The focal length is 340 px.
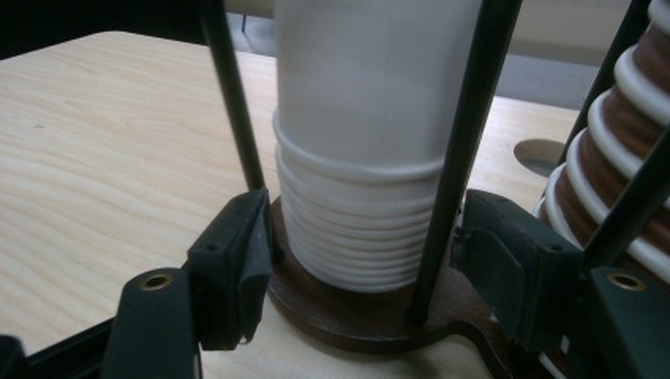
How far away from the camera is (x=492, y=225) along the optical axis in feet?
0.278

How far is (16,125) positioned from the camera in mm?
270

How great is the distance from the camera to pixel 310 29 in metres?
0.085

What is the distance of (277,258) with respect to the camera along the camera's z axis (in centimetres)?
15.1

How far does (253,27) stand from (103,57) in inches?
66.07

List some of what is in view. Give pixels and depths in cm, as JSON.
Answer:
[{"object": "lowest white cups", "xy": [359, 237], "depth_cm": 11.7}, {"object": "tabletop", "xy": [541, 153], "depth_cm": 24.5}]

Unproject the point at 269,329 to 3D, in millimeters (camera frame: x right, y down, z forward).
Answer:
(-26, 57, 140)

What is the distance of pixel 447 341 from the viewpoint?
5.30 inches

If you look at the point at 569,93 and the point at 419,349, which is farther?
the point at 569,93

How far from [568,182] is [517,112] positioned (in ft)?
0.670

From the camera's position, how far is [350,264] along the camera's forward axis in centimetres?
12.8

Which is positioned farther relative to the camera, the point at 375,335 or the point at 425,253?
the point at 375,335

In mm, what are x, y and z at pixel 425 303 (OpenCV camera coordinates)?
(33, 40, 122)

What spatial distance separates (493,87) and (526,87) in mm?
1994

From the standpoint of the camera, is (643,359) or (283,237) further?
(283,237)

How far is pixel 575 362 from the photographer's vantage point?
0.063 meters

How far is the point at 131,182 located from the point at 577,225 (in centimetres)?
22.9

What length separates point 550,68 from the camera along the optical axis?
136.7 cm
